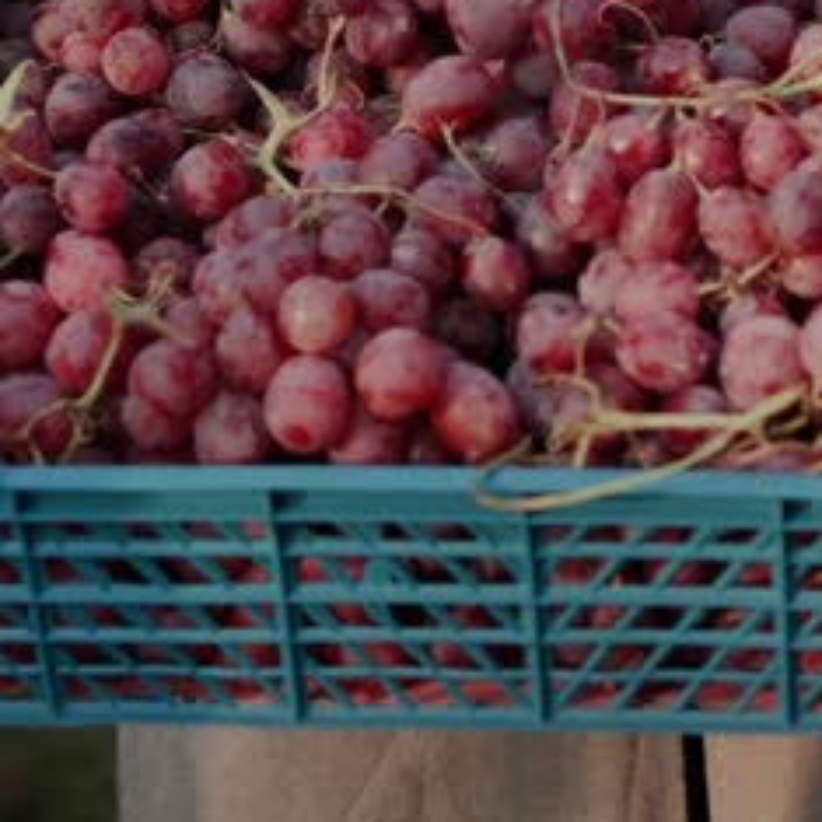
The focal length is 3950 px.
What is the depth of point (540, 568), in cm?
114.8
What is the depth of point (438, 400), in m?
1.186
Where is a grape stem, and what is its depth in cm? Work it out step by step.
Pixel: (641, 477)
Edges: (477, 501), (799, 400)
Apparent span = √((799 - 477)² + (501 - 400)²) = 337 px
True span ≈ 9.9 cm
Distance = focal length · true span / apparent span = 3950 · 9.9 / 337 = 116.0 cm
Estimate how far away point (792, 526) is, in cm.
113.0
